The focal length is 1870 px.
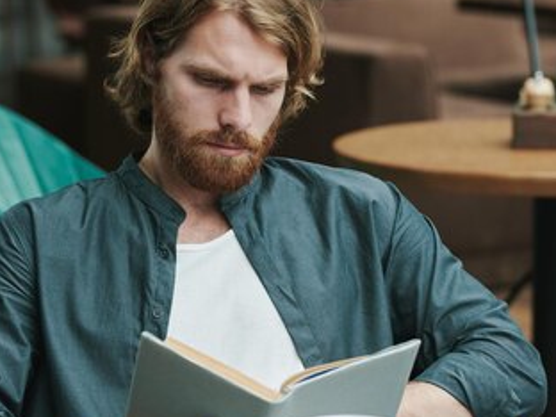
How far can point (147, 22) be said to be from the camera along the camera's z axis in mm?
2075

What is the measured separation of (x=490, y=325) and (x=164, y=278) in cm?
36

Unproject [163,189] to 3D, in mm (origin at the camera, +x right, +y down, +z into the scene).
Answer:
(-127, -21, 2074)

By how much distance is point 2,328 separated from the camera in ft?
6.38

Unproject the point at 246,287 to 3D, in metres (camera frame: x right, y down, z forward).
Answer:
(-0.03, 0.09, 2.05)

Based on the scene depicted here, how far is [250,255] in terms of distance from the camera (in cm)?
205

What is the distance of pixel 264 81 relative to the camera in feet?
6.55

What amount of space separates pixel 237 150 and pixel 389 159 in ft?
4.38

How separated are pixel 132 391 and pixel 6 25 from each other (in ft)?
33.1

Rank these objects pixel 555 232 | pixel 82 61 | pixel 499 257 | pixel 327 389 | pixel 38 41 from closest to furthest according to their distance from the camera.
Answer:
pixel 327 389
pixel 555 232
pixel 499 257
pixel 82 61
pixel 38 41

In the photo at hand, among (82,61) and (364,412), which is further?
(82,61)

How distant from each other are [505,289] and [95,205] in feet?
11.4

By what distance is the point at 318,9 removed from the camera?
221cm

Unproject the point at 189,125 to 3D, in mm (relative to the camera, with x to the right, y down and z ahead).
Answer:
(-94, -89, 2007)

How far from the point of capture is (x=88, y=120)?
244 inches

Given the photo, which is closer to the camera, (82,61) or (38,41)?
(82,61)

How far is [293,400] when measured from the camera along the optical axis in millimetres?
1631

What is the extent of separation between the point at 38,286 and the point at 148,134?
0.32 metres

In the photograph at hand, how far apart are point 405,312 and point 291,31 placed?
1.14ft

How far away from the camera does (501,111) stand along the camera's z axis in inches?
230

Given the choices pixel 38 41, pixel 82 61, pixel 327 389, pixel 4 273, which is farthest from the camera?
pixel 38 41

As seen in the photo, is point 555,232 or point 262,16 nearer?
point 262,16

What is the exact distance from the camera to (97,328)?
1985 millimetres
